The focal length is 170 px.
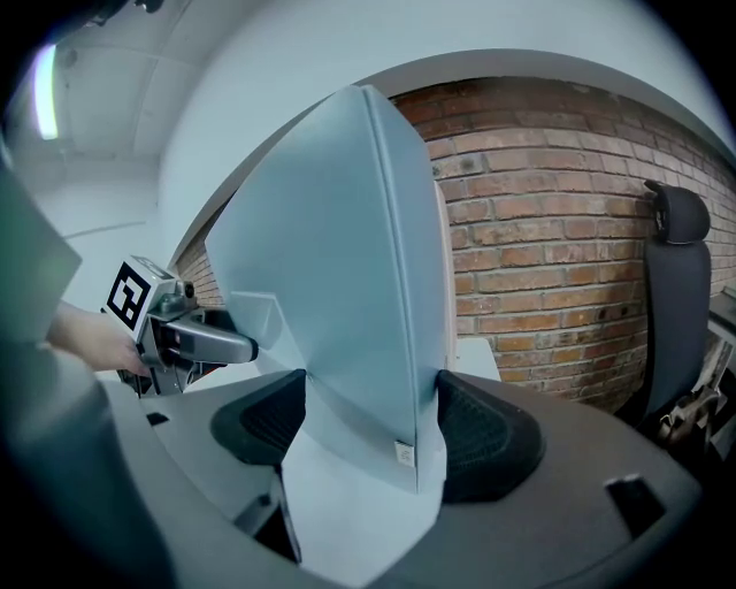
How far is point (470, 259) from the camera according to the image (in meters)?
0.392

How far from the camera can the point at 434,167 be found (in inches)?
14.48

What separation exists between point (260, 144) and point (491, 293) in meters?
0.792

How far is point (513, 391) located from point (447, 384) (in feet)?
0.093

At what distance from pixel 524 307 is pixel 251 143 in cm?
94.8

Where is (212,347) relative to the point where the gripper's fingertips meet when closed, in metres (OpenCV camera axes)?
(-0.128, -0.002, 0.009)

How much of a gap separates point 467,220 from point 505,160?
183mm

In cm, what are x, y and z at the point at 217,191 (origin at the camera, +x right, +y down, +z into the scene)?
(-65.8, -42.6, 55.7)

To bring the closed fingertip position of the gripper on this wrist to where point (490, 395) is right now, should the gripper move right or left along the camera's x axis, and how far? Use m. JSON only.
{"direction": "right", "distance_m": 0.053}

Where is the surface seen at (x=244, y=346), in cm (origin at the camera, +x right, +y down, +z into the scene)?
(-10.8, 5.0, 12.8)

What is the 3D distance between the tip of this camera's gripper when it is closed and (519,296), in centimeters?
46.5

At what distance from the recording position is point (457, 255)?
404 millimetres

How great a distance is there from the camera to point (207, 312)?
0.582 feet

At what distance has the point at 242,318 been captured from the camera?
0.408 ft

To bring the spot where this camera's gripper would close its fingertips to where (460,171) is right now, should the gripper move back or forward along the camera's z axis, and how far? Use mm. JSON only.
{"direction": "forward", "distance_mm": 240}

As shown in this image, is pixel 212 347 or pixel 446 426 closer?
pixel 446 426

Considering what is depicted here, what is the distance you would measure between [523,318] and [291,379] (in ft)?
1.745

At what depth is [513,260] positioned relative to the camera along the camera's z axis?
1.143 ft

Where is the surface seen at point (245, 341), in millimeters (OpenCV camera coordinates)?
(-107, 45, 129)

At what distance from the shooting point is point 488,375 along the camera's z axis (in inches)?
11.49

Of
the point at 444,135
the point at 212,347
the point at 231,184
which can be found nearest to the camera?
the point at 212,347

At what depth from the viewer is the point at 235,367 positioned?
0.375 m

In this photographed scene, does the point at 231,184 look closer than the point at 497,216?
No

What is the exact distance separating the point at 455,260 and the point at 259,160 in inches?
28.32

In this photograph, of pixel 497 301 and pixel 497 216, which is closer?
pixel 497 216

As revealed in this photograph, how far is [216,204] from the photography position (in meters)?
0.666

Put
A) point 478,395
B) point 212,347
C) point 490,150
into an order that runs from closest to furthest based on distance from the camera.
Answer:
1. point 478,395
2. point 212,347
3. point 490,150
